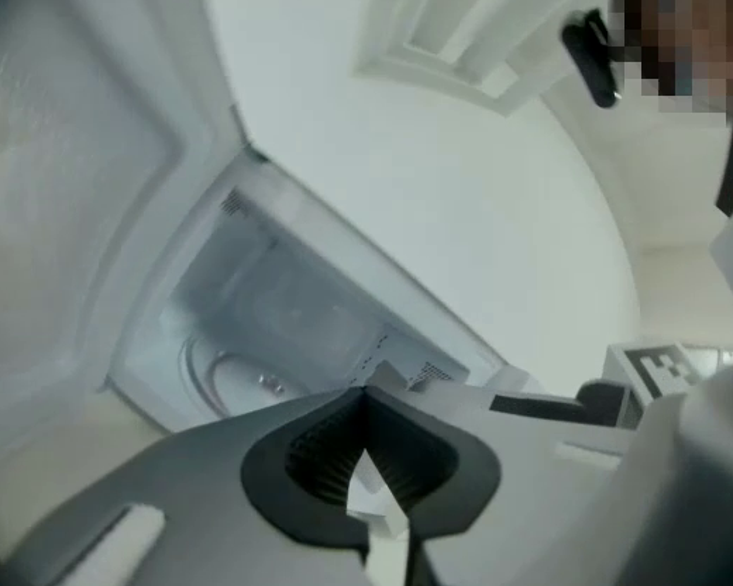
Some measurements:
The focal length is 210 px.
I'm trying to tell which is farther from the camera, the point at (247, 417) or the pale round plate at pixel (236, 379).
A. the pale round plate at pixel (236, 379) B. the point at (247, 417)
=> A
How far is the pale round plate at pixel (236, 379) away from the point at (557, 220)?
A. 0.632m B. 1.226m C. 2.379m D. 0.326m
=> B
Say the depth of the point at (549, 219).
A. 1.049m B. 0.721m C. 0.496m D. 1.526m
=> B
